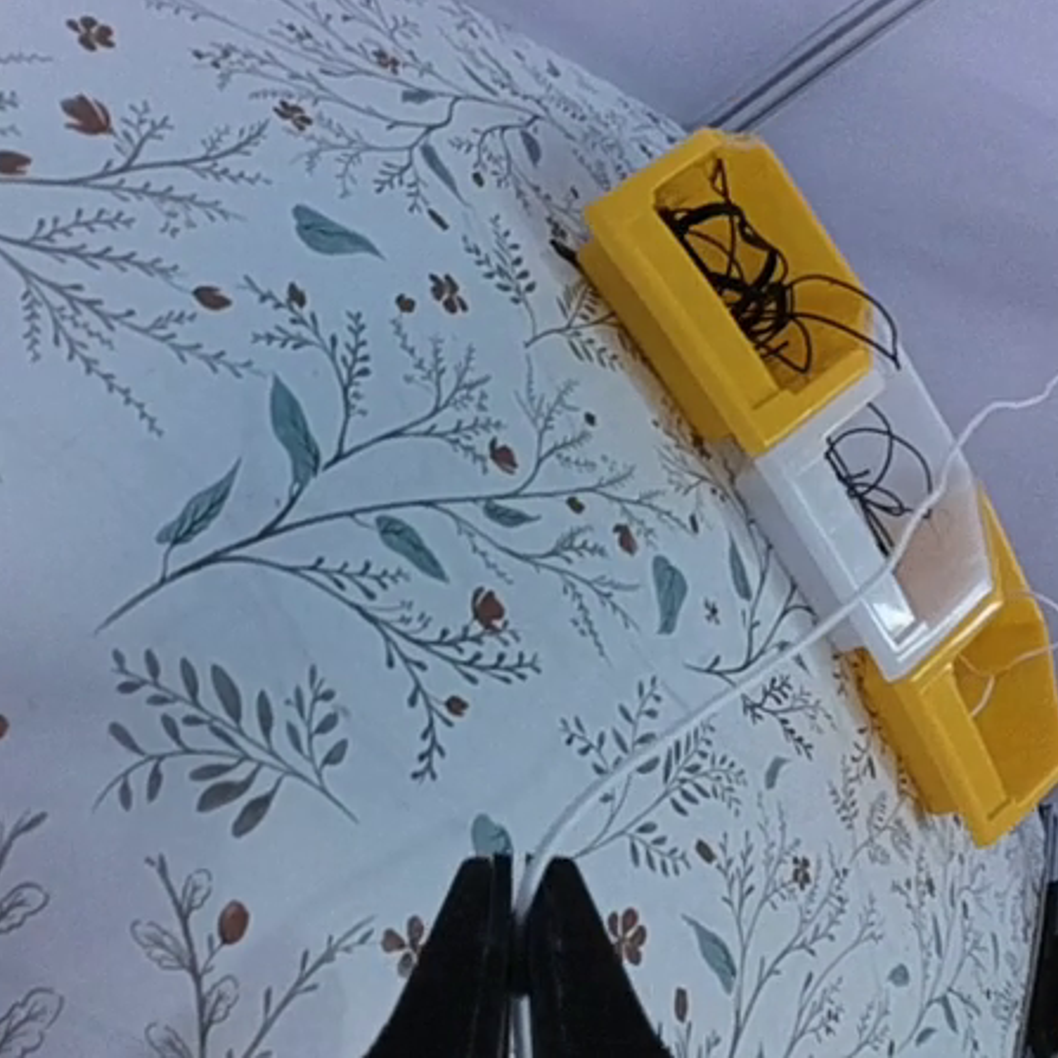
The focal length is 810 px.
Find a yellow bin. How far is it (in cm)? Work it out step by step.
Pixel: (730, 394)
Edge pixels: (648, 169), (816, 407)
Size in pixels = sqrt((816 - 648)^2 + (407 - 169)^2) = 291 px
Real size ≈ 11.7 cm
Depth = focal length * real size / size in pixels = 810 * 11.7 / 291 = 32.6 cm
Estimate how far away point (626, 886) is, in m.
0.192
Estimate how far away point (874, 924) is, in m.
0.274
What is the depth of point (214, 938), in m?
0.117
